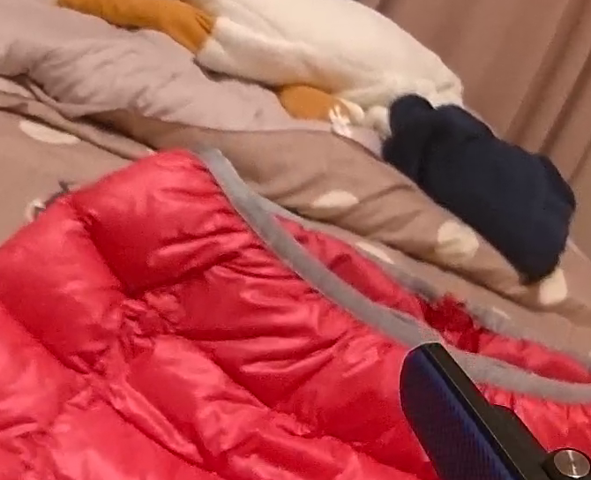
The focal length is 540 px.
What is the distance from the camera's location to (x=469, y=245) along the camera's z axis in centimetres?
68.5

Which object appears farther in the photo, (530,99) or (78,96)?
(530,99)

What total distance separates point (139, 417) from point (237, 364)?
3.6cm

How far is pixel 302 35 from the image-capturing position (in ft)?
2.466

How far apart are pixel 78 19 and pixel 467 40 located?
1.018 meters

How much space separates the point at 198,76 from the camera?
0.646 m

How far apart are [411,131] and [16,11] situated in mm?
572

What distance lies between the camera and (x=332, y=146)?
0.628m

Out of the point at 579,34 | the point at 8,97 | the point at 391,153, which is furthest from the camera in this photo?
the point at 579,34

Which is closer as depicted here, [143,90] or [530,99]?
[143,90]

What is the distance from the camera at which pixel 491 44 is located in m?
1.342

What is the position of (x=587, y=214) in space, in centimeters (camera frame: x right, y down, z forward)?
(86.2, -5.3, 143.9)

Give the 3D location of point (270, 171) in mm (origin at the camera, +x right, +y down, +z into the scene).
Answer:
(-27, -74, 594)

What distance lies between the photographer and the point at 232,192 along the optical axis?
0.612 feet

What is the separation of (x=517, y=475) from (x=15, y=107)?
59.1 cm

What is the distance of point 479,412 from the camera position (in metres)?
0.091

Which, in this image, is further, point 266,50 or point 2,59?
point 266,50

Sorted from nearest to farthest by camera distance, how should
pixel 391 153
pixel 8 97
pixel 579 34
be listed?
1. pixel 8 97
2. pixel 391 153
3. pixel 579 34

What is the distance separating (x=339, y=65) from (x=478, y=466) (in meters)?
0.745

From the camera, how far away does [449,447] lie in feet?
0.310

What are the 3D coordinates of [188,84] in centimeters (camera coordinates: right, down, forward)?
(-12.1, -18.0, 60.6)

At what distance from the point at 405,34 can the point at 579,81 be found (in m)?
0.855

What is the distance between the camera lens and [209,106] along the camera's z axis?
593 mm
